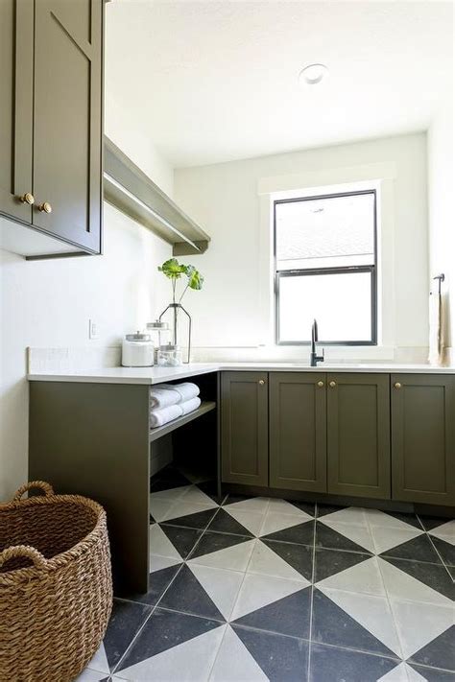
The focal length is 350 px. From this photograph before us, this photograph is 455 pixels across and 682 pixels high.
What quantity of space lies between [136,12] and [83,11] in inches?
21.1

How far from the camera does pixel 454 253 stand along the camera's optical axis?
2.19 m

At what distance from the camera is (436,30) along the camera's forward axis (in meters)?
1.81

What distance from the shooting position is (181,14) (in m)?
1.71

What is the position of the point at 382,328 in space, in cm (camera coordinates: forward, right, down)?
(271, 120, -10)

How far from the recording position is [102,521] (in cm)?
120

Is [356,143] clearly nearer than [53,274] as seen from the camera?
No

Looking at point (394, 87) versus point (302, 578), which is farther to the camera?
point (394, 87)

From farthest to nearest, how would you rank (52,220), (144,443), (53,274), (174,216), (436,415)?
(174,216) → (436,415) → (53,274) → (144,443) → (52,220)

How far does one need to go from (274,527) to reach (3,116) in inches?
83.5

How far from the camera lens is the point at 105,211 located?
6.94 ft

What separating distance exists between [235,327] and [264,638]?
7.01 ft

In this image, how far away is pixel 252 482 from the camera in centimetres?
230

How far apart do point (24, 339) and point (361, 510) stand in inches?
82.7

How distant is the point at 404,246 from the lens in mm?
2686

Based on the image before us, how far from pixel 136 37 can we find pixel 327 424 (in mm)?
2413

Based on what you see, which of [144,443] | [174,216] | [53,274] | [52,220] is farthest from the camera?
[174,216]

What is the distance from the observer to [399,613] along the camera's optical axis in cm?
129

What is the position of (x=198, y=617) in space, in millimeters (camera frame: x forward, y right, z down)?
(1271, -107, 1007)

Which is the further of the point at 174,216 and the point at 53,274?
the point at 174,216

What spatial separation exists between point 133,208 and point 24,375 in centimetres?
135

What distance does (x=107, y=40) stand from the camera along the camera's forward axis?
1.85 m

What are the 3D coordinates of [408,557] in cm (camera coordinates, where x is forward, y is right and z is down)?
(164, 85, 102)
